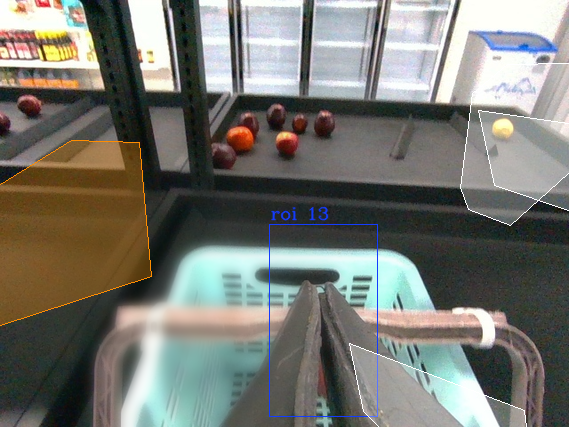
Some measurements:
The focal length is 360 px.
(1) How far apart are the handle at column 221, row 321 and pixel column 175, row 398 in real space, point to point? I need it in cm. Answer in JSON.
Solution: {"answer_cm": 18.8}
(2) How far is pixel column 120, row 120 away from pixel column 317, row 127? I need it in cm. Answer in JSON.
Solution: {"answer_cm": 76.1}
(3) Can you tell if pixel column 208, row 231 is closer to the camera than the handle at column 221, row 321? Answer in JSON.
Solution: {"answer": false}
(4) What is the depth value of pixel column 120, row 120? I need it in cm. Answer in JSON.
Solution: {"answer_cm": 73.4}
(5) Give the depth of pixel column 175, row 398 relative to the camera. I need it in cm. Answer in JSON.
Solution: {"answer_cm": 34.9}
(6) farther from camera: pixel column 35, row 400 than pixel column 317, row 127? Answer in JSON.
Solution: {"answer": false}
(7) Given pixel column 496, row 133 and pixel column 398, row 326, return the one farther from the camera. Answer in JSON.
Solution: {"answer": "pixel column 496, row 133"}
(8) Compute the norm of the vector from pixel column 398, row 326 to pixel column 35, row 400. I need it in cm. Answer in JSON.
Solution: {"answer_cm": 42.9}
